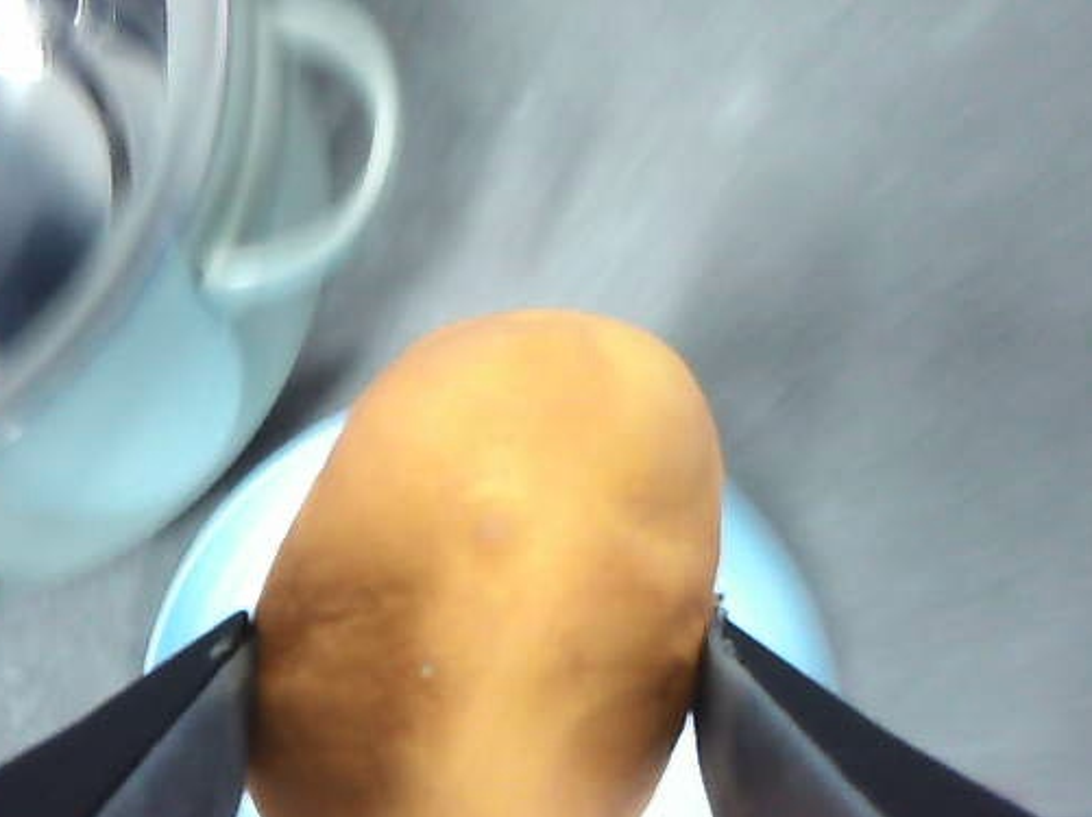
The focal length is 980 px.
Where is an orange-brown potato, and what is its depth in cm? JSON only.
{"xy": [489, 602], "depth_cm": 10.6}
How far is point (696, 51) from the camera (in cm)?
35.5
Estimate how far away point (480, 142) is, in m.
0.350
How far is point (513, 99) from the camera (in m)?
0.352
